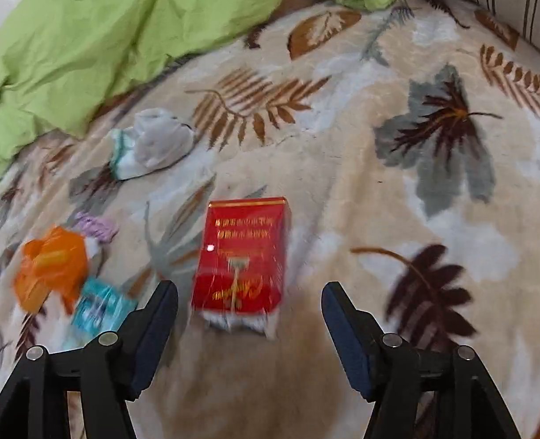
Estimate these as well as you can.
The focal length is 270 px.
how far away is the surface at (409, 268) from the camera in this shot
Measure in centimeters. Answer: Estimated at 14.7 centimeters.
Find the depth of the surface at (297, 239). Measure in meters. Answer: That's 0.179 meters.
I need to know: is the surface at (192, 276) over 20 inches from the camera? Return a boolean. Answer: false
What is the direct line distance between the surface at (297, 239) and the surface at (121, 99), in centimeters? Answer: That's roughly 39.0 centimeters.
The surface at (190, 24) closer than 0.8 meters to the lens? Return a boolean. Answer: true
